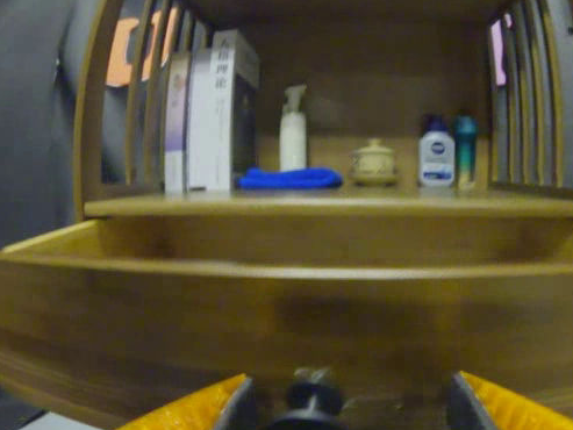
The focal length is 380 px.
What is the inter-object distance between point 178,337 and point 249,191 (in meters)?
0.35

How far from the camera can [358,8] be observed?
0.55 metres

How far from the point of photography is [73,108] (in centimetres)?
104.3

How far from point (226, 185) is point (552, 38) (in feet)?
1.61

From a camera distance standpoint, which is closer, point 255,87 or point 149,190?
point 149,190

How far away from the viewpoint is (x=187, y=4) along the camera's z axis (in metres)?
0.52

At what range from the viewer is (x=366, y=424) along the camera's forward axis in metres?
0.15

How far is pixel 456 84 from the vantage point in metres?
0.59

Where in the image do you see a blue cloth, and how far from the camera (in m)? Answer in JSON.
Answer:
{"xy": [288, 179], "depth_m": 0.524}

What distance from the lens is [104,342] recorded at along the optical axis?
166mm

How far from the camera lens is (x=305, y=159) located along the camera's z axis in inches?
24.69

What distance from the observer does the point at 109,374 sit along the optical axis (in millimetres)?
170

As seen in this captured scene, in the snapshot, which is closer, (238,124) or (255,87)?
(238,124)

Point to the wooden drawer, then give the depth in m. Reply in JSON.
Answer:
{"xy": [349, 323], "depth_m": 0.141}

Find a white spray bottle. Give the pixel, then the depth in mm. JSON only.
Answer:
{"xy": [293, 129], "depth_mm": 611}

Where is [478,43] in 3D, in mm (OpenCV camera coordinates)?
(340, -384, 569)

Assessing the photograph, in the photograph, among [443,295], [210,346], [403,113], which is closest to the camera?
[443,295]

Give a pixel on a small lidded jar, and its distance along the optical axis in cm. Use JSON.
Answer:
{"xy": [373, 162], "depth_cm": 56.4}

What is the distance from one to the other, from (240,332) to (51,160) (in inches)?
48.43

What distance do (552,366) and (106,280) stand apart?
8.48 inches

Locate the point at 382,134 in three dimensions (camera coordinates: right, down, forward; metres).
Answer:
(0.164, -0.165, 0.629)

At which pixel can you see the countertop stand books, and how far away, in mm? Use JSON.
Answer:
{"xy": [209, 114], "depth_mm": 511}
